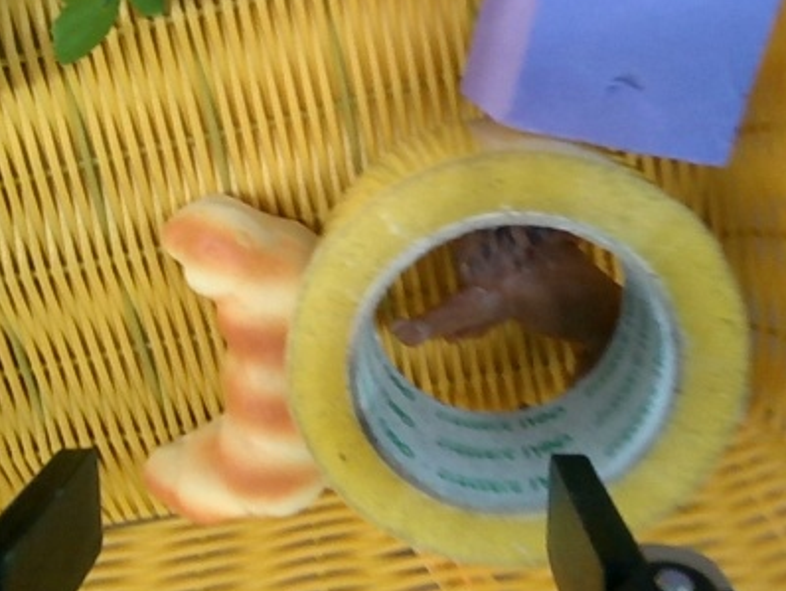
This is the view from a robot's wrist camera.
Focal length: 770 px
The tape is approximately 11.0 cm in width.
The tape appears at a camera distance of 20.6 cm.
